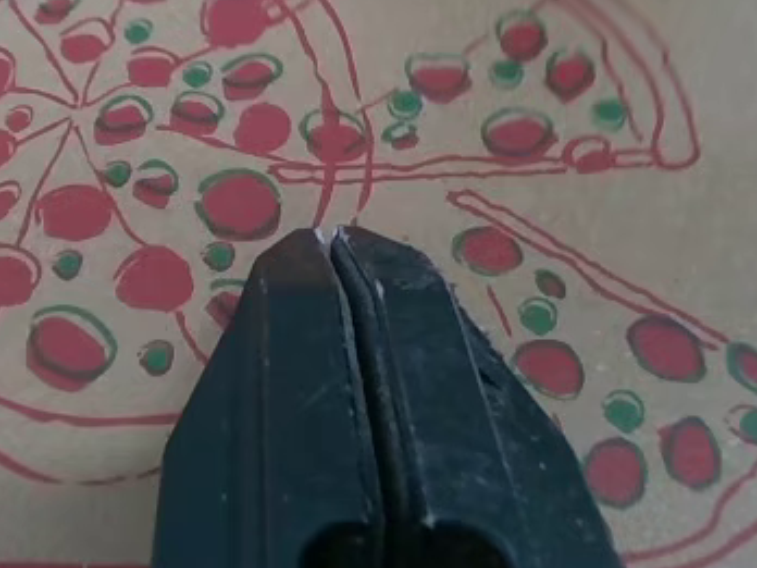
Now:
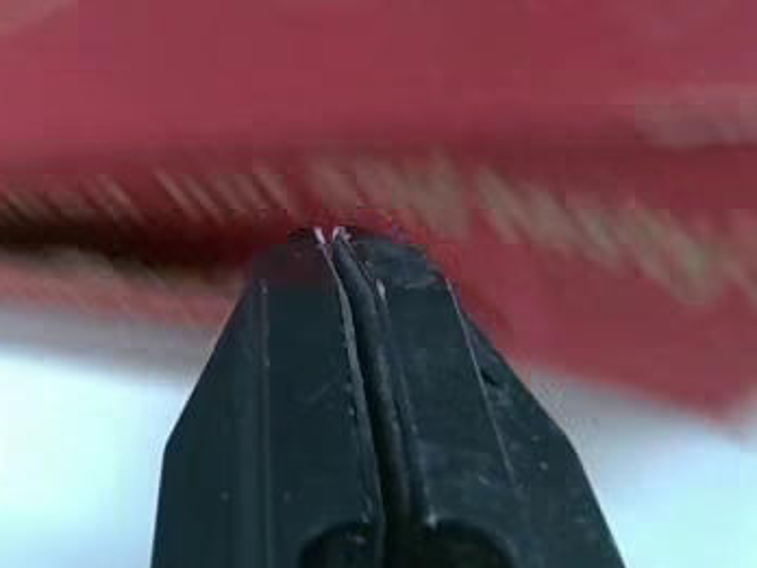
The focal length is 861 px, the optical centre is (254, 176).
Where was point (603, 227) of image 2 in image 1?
out of view
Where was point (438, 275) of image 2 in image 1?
on the gripper
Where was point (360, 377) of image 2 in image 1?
on the gripper
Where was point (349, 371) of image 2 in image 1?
on the gripper
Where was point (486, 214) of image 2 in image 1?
out of view
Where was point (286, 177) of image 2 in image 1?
out of view
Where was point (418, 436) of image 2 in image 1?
on the gripper
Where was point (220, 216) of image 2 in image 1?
out of view
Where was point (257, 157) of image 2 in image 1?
out of view
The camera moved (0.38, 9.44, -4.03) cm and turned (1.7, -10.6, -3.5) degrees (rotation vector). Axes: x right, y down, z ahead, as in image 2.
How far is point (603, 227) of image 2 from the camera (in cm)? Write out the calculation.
Same point in image 1: out of view, so can't triangulate
Depth ≈ 9.6 cm
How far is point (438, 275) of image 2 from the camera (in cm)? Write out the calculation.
Same point in image 1: it moves with the camera, so can't triangulate
Depth ≈ 7.8 cm
